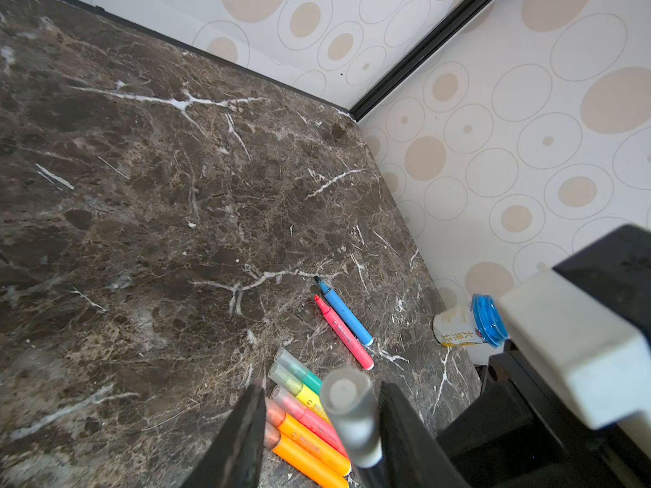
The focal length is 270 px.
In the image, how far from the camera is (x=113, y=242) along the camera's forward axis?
0.22 m

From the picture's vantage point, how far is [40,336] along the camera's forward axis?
6.69 inches

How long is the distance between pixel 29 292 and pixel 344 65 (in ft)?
2.10

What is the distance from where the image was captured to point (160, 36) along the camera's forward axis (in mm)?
356

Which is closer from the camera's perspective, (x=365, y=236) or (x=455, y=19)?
(x=365, y=236)

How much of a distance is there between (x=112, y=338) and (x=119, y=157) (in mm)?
152

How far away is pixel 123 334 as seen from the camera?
20.0 centimetres

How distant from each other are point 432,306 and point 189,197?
53.7 cm

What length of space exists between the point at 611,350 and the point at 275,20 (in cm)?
54.8

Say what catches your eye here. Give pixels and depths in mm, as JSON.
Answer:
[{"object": "cap", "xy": [350, 418], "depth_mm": 81}]

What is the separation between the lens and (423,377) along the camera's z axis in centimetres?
47.4

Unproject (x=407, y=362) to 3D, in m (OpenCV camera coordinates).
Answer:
(0.135, 0.185, 0.456)

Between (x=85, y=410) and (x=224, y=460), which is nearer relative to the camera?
(x=224, y=460)

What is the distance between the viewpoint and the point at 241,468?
0.07 metres

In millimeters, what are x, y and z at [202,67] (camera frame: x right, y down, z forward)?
(-171, -230, 377)

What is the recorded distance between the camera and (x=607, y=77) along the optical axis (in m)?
0.51

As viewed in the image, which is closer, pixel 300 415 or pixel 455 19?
pixel 300 415

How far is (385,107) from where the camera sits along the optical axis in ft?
2.48
